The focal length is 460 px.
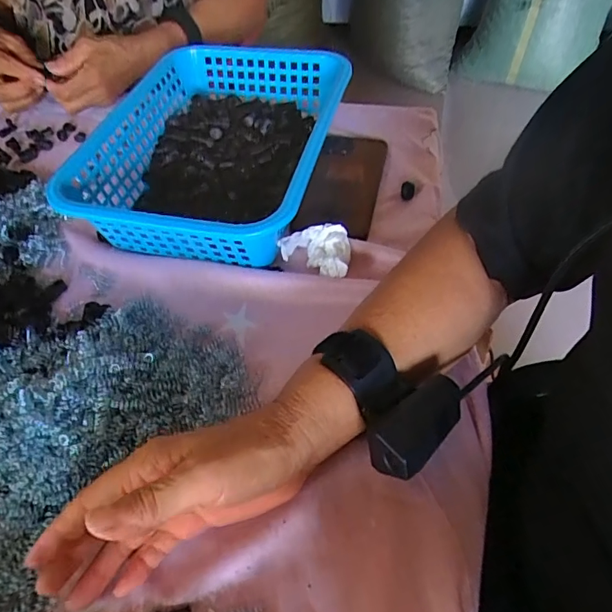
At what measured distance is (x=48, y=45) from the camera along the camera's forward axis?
70.3 cm

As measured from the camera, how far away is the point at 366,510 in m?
0.290

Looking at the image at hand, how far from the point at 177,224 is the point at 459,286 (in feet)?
0.714

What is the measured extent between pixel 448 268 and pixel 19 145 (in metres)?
0.562

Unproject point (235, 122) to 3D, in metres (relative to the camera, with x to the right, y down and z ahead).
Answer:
(-0.077, -0.199, 0.505)

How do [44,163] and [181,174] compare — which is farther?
[44,163]

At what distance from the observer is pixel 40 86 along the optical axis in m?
0.593

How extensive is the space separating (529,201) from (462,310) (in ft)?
0.277

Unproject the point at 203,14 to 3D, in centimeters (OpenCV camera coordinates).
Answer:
(-15.4, -43.6, 69.4)

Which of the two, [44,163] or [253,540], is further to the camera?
[44,163]

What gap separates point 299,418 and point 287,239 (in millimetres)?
197

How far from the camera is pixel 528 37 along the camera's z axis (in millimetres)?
1342

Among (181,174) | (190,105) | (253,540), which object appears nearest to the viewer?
(253,540)

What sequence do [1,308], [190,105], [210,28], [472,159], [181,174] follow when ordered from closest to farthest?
[1,308]
[181,174]
[190,105]
[210,28]
[472,159]

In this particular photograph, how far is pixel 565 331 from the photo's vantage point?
369mm

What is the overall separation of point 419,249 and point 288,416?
0.167m

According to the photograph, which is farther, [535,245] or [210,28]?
[210,28]

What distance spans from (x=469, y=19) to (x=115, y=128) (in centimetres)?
151.3

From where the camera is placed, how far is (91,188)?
1.423ft

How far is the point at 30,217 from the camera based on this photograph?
18.91 inches

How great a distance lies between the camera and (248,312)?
15.72 inches

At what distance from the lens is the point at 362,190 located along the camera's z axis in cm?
49.5

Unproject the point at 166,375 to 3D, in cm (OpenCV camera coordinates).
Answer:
(-10.5, 5.2, 34.9)
